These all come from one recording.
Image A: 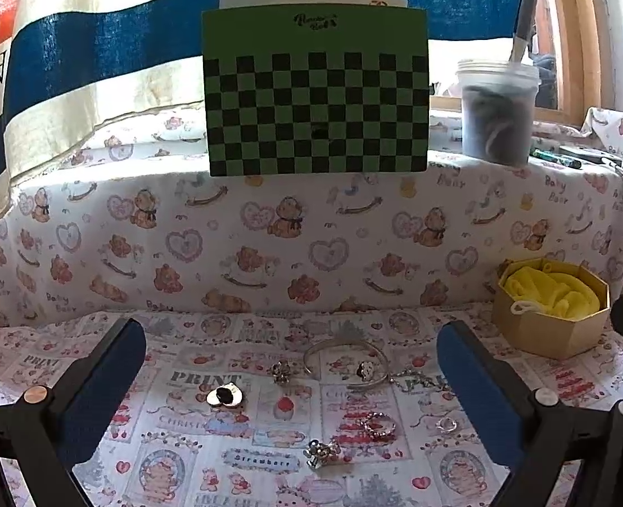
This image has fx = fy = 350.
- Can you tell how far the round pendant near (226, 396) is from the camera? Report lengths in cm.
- ~21.9 centimetres
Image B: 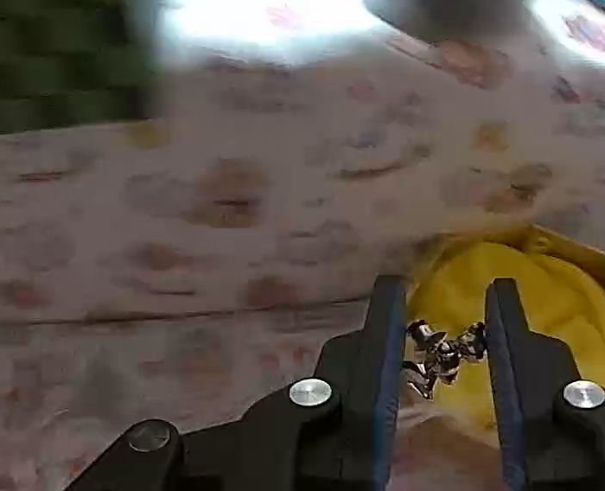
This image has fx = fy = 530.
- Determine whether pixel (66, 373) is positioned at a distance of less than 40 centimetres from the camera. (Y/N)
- Y
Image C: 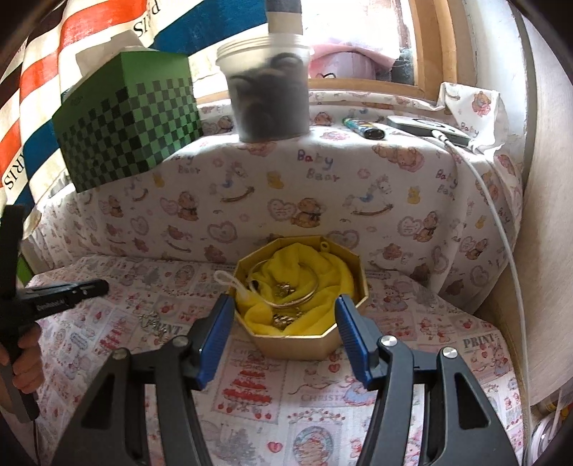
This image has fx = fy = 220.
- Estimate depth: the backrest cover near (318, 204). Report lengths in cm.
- ~20.3 centimetres
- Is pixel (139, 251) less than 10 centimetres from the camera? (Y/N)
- N
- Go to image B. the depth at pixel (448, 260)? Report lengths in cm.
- ~25.3 centimetres
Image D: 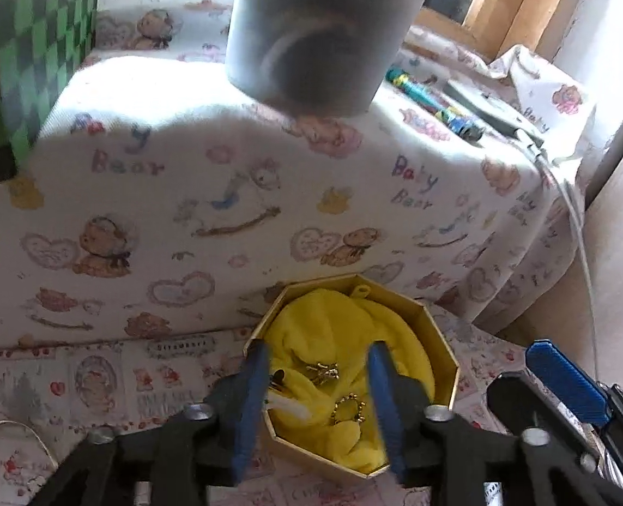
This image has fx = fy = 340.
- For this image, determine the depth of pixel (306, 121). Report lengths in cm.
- ~12.6 centimetres
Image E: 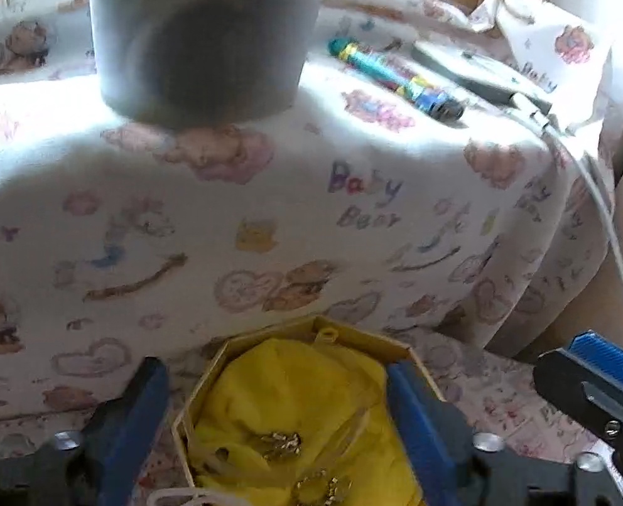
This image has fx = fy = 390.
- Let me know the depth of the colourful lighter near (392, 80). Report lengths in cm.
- ~16.3 centimetres
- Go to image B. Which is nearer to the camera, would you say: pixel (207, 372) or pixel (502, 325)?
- pixel (502, 325)
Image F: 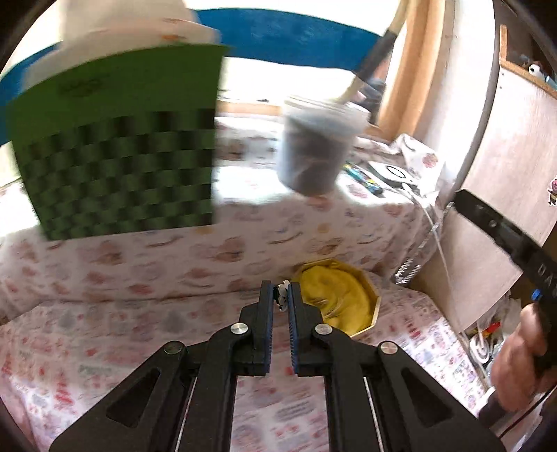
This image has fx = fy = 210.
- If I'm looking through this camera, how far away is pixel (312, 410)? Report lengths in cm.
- ~17.2 centimetres
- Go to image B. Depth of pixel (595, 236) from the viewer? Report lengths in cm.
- ~27.5 centimetres
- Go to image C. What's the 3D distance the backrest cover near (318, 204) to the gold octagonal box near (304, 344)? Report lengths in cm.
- ~12.4 centimetres
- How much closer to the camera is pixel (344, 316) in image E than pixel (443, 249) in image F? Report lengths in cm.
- 12.3 centimetres
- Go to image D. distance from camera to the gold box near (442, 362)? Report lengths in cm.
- ~19.1 centimetres
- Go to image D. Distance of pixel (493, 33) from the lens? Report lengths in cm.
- ~26.0 centimetres
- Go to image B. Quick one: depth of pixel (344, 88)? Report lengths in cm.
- ~17.7 centimetres
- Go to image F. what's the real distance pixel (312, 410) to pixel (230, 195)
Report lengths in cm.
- ~24.5 centimetres
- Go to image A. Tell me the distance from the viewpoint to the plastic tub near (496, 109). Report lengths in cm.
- ~28.1 centimetres
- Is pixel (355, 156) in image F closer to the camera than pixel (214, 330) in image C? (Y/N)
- N
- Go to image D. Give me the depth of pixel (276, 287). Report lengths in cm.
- ~19.4 centimetres
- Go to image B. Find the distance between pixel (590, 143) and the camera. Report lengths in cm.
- ~20.3 centimetres
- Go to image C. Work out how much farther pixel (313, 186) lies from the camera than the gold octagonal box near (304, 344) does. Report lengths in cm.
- ~4.4 centimetres
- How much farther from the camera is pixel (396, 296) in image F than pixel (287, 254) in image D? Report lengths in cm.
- 16.4 centimetres
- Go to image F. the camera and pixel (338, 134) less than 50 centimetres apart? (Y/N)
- Y
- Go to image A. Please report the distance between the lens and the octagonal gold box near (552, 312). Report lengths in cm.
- ~24.1 centimetres
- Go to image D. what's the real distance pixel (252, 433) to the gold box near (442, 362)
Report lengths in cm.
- ~15.5 centimetres
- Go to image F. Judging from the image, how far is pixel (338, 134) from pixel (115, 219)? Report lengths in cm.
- ~20.8 centimetres
